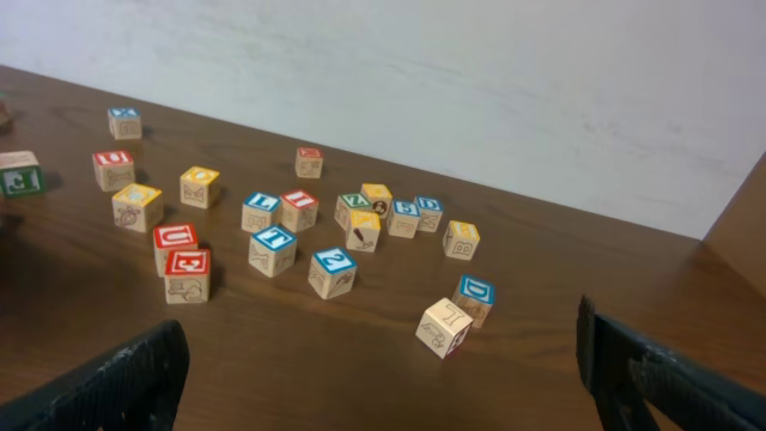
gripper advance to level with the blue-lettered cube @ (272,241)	23 centimeters
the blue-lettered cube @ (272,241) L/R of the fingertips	left
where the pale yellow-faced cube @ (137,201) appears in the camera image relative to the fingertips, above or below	above
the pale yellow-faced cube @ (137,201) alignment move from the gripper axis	left: 22 centimeters, then down: 6 centimeters
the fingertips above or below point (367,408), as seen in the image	above
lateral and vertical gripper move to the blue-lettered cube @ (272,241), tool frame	left: 9 centimeters, then down: 9 centimeters
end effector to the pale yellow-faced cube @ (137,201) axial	24 centimeters
